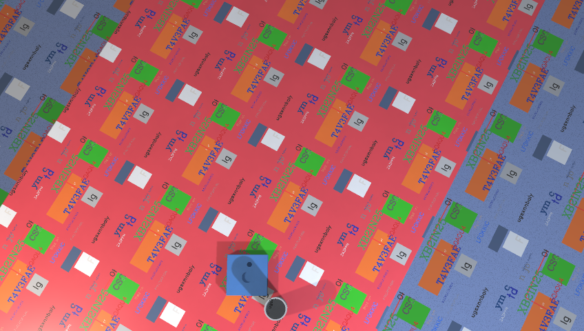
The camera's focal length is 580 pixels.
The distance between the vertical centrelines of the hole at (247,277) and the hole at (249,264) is 22 mm.
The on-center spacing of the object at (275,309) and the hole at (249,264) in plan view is 85 mm.
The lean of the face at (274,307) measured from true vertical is 90 degrees.
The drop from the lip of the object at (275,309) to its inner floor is 57 mm.
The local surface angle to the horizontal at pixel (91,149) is 0 degrees.
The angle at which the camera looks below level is 79 degrees.
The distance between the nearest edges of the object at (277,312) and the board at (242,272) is 8 mm.
